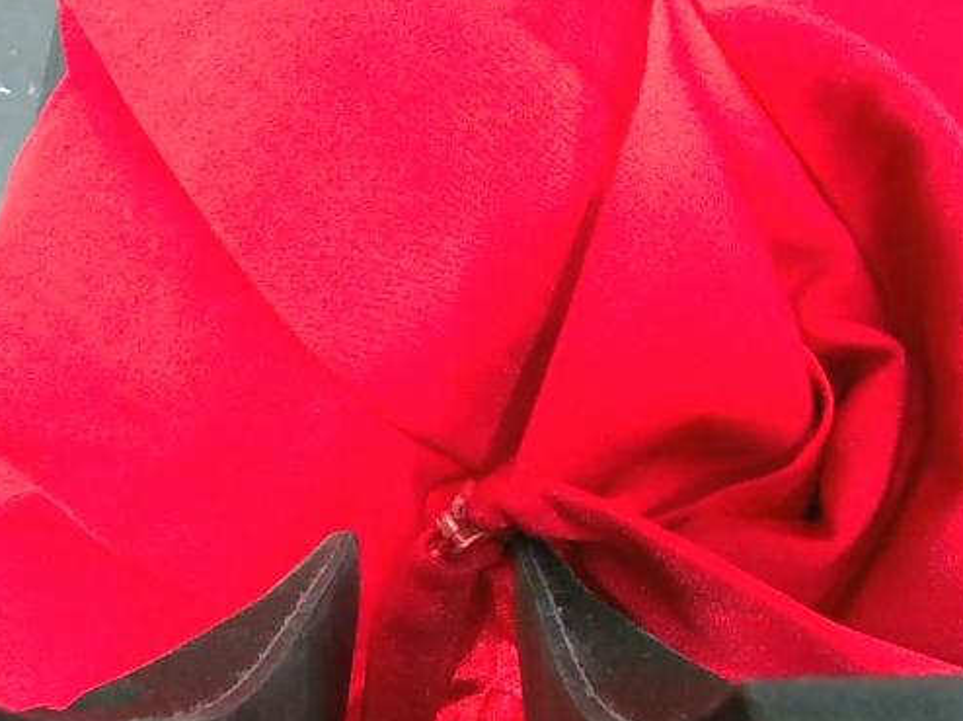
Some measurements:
If this image were a map with north pointing down, which of the small metal clasp at (461, 529) or the skirt at (324, 271) would lie further north? Format: JSON

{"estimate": "the small metal clasp"}

For the skirt at (324, 271) to come early in a sideways sweep across the picture, which side should the sweep start on, left or right? Format: JSON

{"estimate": "left"}

